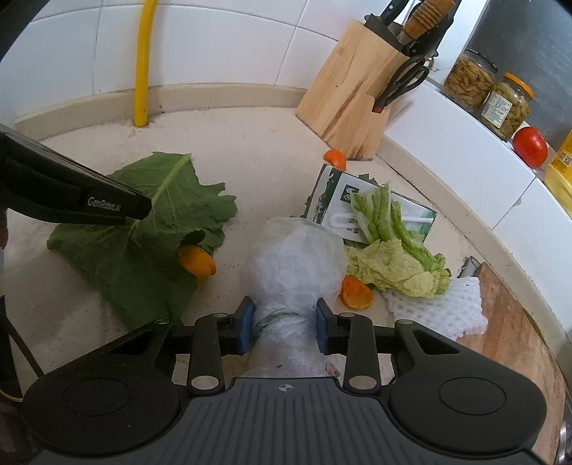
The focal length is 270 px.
What's the range from the camera to the yellow pipe near x=143, y=64? In inches, please. Number only.
9.9
What's the range from the camera to the leaf near x=150, y=229? In inches, please. Number only.
7.5
What's the range from the camera to the orange peel near x=197, y=263? In inches, please. Number only.
7.0
What's the range from the camera to the green carton near x=340, y=204? In inches, please. Number only.
8.4
What's the range from the camera to the wooden knife block near x=354, y=107? In inches, please. Number only.
14.1
What's the range from the camera to the spot at pixel x=210, y=63? In inches, please. Number only.
13.3
Please report the distance between the lens and the spot at pixel x=91, y=276. In inches, please. Number only.
6.2
Can you tell if the spot at pixel x=103, y=288 is more than 10 inches away from the camera?
no
